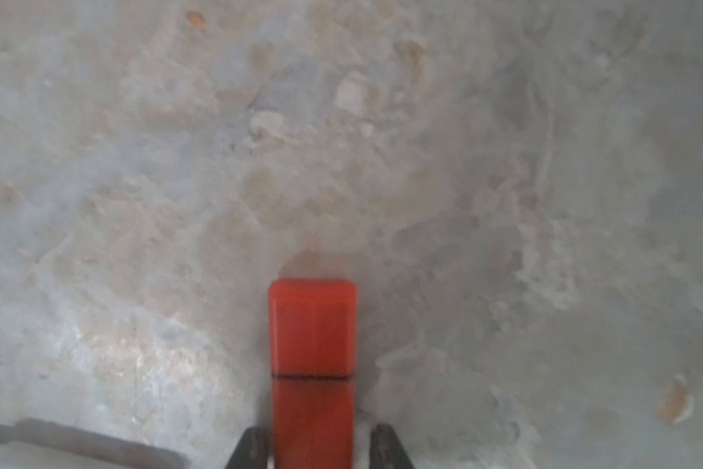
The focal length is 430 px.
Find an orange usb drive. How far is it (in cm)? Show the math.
Pixel: (312, 307)
Opposite edges: (272, 406), (353, 406)
Size in pixels = 353 − 272 = 81 px
True size ≈ 1.6 cm
Depth = focal length × true size ÷ size in pixels = 430 × 1.6 ÷ 81 = 8.5 cm
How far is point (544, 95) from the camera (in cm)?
8.0
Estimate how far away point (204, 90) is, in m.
0.082
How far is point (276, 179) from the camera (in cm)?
8.5
